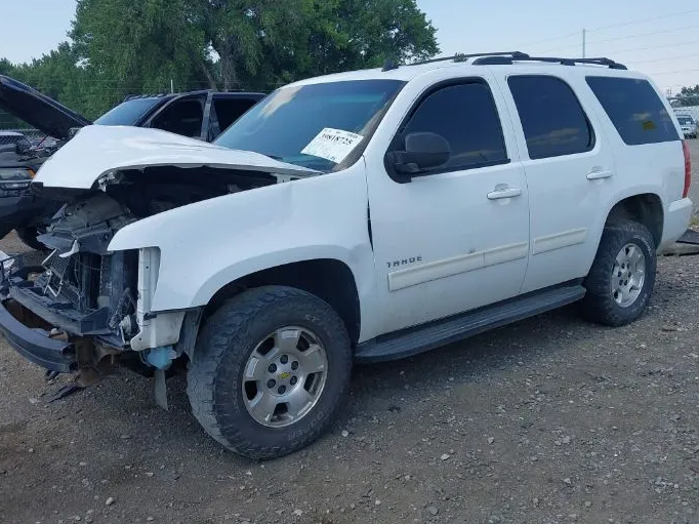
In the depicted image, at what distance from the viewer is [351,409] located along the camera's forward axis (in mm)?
4231

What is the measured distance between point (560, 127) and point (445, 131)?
3.67ft

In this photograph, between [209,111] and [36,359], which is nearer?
[36,359]

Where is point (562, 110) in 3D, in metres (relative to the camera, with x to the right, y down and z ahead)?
(1.52, -1.08, 4.96)

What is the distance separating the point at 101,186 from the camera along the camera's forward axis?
3469mm

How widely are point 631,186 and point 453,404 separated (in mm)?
2347

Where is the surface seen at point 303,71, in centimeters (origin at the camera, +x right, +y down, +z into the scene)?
(-245, -1024, 3734)

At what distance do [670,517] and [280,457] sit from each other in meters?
1.86

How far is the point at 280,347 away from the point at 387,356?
2.24 feet

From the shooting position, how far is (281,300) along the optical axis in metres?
3.54

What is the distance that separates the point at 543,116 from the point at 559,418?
208 cm

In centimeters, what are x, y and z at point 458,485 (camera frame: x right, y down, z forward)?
(52, 107, 338)

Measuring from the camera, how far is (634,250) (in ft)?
18.1

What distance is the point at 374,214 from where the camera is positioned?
3810mm

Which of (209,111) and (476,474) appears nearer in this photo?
(476,474)

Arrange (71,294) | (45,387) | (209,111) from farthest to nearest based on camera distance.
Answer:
(209,111) > (45,387) > (71,294)

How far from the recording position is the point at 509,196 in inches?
173

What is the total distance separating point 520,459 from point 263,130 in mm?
2615

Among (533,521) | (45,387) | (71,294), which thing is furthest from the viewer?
(45,387)

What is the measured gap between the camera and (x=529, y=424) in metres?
3.97

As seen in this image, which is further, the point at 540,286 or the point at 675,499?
the point at 540,286

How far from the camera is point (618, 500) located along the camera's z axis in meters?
3.20

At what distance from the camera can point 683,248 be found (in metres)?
8.18
